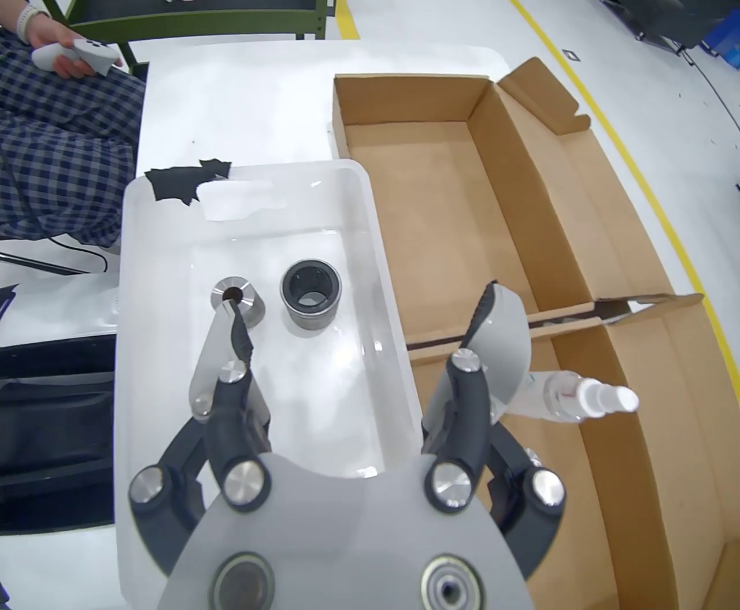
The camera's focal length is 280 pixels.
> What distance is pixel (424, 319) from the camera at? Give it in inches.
12.2 inches.
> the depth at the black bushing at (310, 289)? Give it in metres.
About 0.268 metres.
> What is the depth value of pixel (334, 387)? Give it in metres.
Its depth is about 0.278 metres.
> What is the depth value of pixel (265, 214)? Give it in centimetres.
It's roughly 28.4 centimetres from the lens.
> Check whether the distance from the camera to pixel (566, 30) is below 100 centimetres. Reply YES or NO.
NO.
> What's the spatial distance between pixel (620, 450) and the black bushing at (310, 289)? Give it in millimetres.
Around 345 millimetres, point to point.
